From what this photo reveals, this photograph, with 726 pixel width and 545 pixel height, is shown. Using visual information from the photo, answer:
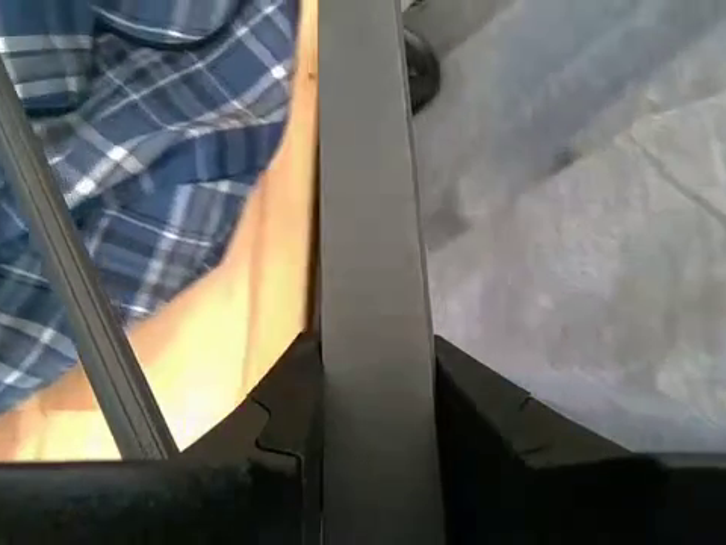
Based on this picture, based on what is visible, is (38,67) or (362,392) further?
(38,67)

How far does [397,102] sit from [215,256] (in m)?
0.146

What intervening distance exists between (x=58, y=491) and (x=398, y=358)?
0.210 feet

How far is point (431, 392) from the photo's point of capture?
0.088m

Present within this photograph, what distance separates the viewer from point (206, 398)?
8.70 inches

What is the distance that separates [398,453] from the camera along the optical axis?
8.6 cm

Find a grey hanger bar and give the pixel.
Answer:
(362, 197)

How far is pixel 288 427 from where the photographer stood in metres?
0.064

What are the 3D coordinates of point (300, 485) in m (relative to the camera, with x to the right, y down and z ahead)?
(-0.008, 0.026, 0.060)

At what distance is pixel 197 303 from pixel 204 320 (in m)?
0.010

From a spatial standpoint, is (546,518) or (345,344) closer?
(546,518)

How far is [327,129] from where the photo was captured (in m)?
0.107

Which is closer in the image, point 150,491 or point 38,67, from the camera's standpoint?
point 150,491

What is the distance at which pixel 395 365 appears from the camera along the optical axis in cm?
9.0

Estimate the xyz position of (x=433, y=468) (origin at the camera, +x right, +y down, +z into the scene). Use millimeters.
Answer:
(12, 34, 85)

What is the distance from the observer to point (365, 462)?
85mm

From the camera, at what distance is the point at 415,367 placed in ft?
0.297
